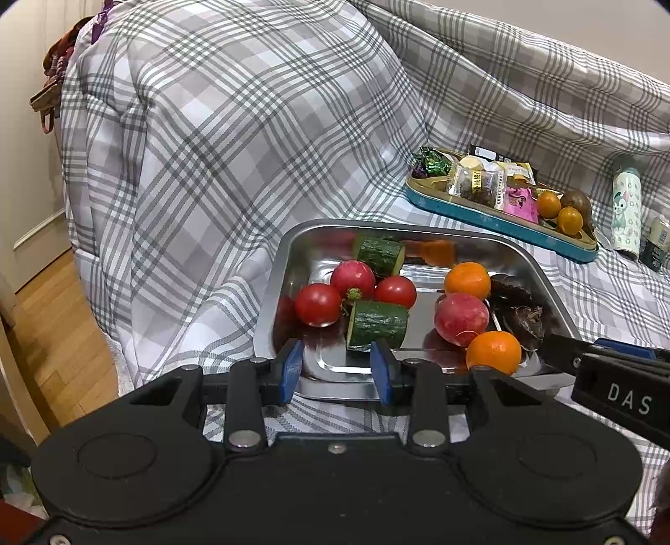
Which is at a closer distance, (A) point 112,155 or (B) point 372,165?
(A) point 112,155

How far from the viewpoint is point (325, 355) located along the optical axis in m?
0.222

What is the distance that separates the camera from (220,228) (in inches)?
11.07

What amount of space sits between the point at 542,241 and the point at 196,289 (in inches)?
16.13

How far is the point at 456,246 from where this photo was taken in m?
0.298

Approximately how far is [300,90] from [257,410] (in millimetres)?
330

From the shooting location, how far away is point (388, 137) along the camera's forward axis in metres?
0.442

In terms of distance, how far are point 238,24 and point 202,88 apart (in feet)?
0.386

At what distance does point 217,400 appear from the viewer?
0.091 metres

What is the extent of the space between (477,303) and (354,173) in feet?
0.786

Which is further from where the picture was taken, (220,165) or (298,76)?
(298,76)

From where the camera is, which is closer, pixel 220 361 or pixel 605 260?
pixel 220 361

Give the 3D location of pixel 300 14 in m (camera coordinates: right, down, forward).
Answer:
(-0.054, -0.372, 0.332)

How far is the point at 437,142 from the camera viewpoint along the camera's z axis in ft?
1.709

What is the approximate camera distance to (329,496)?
45 mm

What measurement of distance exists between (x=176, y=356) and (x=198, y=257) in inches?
4.46

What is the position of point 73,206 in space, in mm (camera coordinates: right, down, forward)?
(-331, -84, 280)

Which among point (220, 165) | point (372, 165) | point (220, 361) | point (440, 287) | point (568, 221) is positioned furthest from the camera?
point (372, 165)

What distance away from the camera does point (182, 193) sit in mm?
233

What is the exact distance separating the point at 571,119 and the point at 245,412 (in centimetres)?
59.9

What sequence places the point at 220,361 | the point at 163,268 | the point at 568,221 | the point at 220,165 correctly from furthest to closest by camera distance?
the point at 568,221 → the point at 220,165 → the point at 163,268 → the point at 220,361

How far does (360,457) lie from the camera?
5.6 centimetres

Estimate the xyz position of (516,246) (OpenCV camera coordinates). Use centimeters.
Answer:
(18.7, -2.8, 29.1)
